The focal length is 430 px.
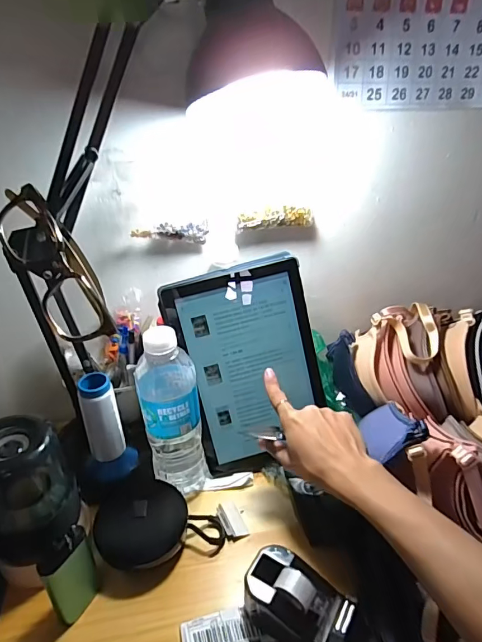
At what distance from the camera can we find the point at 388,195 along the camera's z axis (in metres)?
0.531

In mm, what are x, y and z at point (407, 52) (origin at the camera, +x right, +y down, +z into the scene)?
(172, -277, 442)

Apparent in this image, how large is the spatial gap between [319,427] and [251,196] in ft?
0.871

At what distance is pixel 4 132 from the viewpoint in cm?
43.7

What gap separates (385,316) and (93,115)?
385 mm

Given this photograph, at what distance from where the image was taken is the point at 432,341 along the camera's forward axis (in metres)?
0.507

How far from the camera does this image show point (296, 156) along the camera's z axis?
18.69 inches

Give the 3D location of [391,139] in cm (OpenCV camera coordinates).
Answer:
(17.3, -20.8, 49.1)

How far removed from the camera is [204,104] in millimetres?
443

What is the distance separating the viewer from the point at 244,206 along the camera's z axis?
1.620ft

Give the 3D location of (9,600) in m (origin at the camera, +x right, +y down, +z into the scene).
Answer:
(-0.223, 0.269, 0.412)

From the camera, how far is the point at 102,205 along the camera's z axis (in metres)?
0.475

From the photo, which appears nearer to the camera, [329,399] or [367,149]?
[367,149]

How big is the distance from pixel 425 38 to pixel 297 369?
1.234 feet

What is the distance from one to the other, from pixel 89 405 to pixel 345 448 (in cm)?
26.5

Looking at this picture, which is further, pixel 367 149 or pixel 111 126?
pixel 367 149

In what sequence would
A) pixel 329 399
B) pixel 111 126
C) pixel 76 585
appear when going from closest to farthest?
pixel 76 585, pixel 111 126, pixel 329 399

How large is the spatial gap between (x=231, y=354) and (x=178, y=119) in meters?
0.259

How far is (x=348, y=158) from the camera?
0.489 m

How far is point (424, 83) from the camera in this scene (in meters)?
0.458

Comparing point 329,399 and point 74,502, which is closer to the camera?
point 74,502

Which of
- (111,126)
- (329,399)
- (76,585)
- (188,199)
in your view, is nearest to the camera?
(76,585)

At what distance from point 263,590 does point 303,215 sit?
0.386 meters
